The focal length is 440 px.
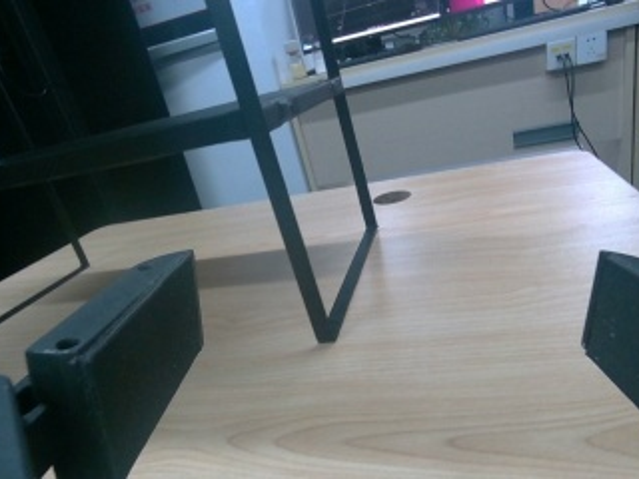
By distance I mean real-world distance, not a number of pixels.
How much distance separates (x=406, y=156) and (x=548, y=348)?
5.018ft

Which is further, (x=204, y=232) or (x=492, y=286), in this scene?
(x=204, y=232)

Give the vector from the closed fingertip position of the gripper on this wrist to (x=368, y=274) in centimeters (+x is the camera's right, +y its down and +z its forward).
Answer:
(2.0, 2.0, 21.4)

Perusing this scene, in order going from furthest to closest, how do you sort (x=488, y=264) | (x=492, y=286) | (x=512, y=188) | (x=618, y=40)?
1. (x=618, y=40)
2. (x=512, y=188)
3. (x=488, y=264)
4. (x=492, y=286)

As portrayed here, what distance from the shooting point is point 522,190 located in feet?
1.34

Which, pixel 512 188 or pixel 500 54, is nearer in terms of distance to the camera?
pixel 512 188

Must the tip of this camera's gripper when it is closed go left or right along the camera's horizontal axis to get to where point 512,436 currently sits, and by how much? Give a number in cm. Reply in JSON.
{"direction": "right", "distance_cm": 5.7}

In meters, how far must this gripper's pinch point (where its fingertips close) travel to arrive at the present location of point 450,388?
0.11

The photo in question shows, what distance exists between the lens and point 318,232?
45.4 centimetres

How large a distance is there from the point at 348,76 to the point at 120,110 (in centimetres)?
84.1

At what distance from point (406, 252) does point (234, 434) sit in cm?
19.6

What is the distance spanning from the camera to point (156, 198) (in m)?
1.76

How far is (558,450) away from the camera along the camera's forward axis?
0.15m

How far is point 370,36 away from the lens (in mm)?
1821

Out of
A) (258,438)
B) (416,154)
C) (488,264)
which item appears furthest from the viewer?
(416,154)

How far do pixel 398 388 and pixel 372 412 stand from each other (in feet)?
0.06

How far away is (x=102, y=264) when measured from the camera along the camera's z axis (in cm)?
54.7

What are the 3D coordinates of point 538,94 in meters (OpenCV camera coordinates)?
(0.754, -0.500, 1.436)

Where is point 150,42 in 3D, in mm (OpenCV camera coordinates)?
(-637, -748, 1694)

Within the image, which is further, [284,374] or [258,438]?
[284,374]

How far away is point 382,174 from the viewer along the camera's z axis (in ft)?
5.64

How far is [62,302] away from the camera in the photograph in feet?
1.47

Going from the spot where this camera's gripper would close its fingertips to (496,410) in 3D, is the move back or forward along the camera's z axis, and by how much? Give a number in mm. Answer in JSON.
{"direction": "forward", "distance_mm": 63}

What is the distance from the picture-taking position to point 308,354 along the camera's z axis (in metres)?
0.25

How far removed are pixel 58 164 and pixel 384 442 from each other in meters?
0.23

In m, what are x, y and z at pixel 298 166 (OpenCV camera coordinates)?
(-0.081, -0.296, 1.775)

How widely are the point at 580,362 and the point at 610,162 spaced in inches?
62.28
